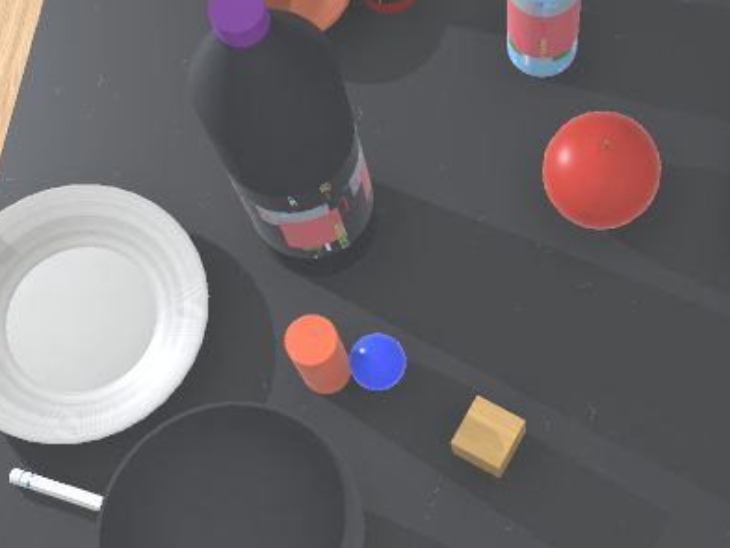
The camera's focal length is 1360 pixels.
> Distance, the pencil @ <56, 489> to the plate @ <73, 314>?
approximately 5.1 inches
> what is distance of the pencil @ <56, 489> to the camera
approximately 38.0 inches
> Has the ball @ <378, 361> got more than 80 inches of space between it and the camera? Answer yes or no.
no
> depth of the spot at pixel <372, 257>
approximately 39.6 inches
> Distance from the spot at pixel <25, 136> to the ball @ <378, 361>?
approximately 13.3 inches
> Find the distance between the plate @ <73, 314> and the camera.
approximately 39.8 inches
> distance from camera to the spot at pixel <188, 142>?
approximately 41.4 inches
